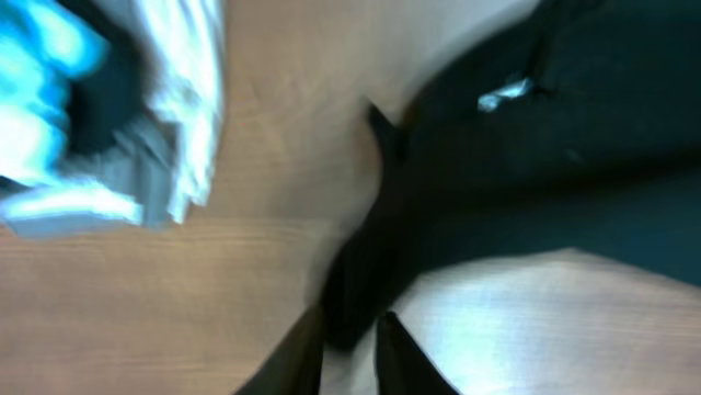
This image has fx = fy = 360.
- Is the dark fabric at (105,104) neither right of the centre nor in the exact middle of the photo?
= yes
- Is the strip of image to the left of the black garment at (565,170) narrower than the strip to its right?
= no
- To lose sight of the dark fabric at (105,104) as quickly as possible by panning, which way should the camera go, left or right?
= right
